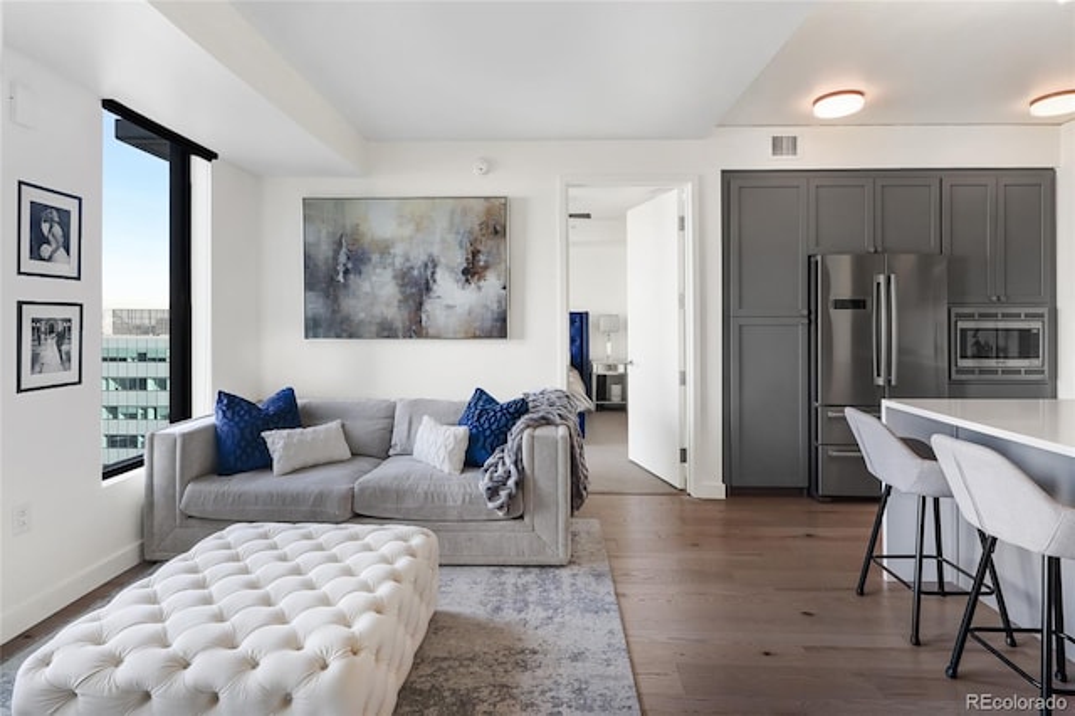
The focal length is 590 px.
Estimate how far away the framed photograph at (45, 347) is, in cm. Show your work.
Edges: (49, 302), (49, 389)
True size: about 36.5 cm
Apparent size = 389 - 302 = 87 px
Depth = focal length * true size / apparent size = 590 * 36.5 / 87 = 247.5 cm
